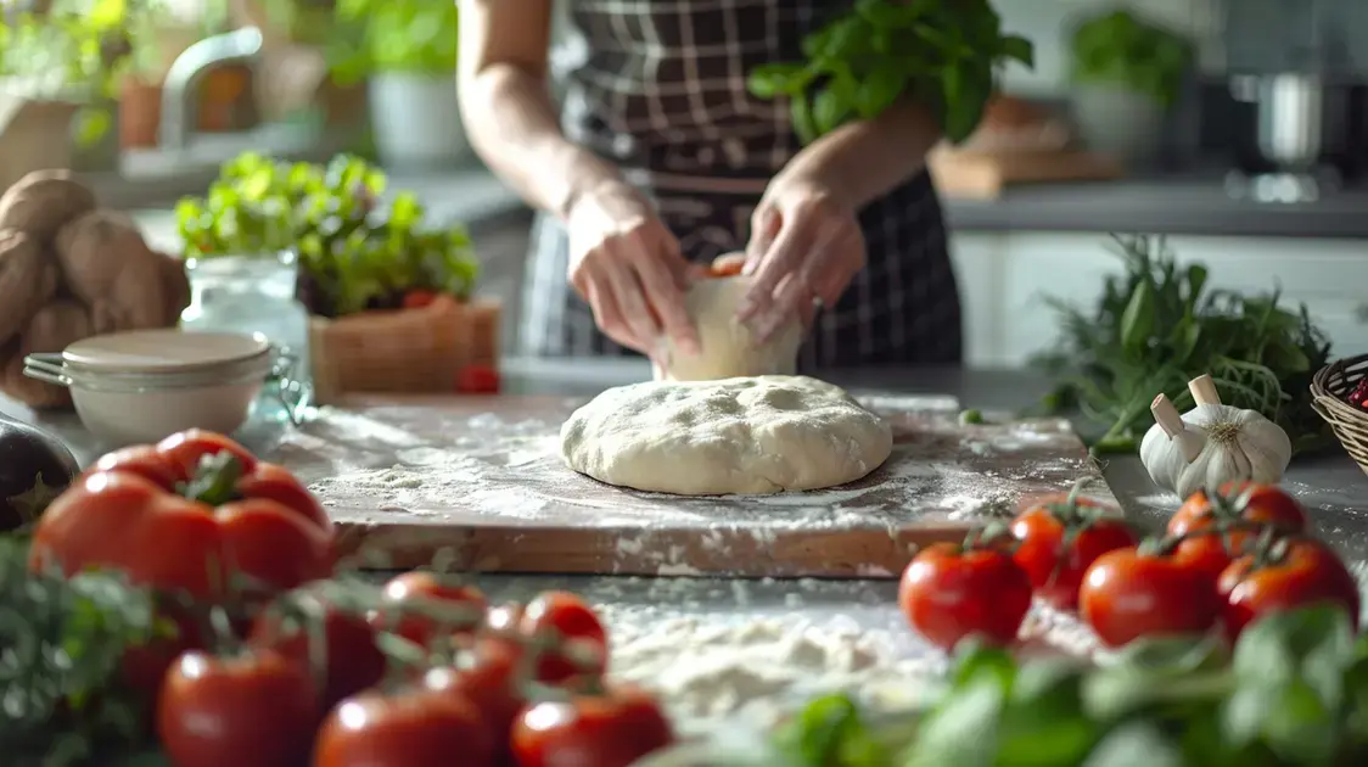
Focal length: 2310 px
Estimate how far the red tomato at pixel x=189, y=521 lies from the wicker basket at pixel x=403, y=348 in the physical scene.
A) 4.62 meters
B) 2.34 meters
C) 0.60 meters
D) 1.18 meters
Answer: C)
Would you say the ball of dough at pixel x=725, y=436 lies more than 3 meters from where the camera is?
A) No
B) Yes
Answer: A)
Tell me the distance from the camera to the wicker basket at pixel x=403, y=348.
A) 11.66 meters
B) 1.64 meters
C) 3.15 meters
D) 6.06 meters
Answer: B)
